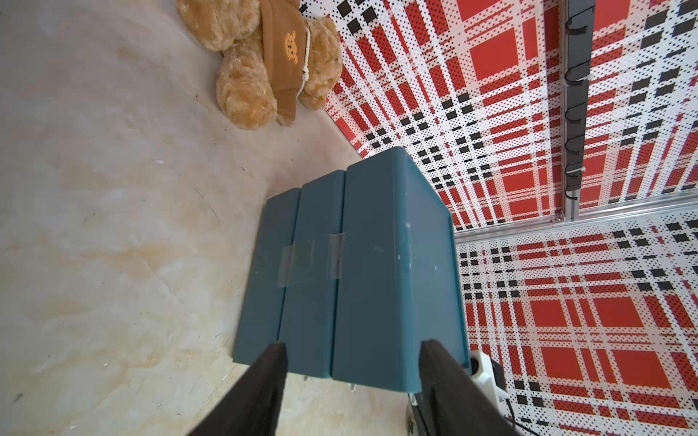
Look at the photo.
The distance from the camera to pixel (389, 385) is 17.8 centimetres.
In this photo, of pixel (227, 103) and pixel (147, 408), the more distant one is pixel (227, 103).
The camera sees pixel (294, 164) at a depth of 44.3 centimetres.
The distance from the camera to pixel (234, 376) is 28.7 centimetres.
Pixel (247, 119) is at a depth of 29.7 centimetres.
